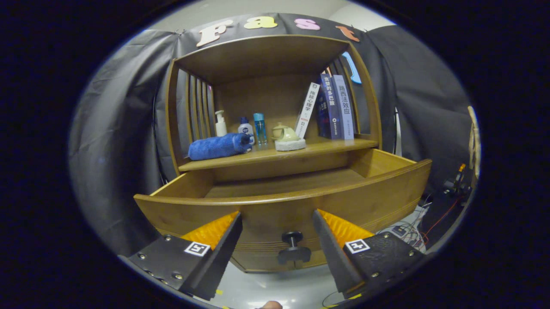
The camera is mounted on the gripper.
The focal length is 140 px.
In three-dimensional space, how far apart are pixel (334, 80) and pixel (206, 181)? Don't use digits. twenty-two inches
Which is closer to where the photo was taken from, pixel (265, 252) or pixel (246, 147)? pixel (265, 252)
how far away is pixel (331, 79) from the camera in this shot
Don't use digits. fifteen inches
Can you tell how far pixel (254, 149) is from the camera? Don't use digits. seventeen inches
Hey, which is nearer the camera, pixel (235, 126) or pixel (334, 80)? pixel (334, 80)
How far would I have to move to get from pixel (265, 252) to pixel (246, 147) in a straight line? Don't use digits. thirteen inches
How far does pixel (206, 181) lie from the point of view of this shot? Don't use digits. sixteen inches
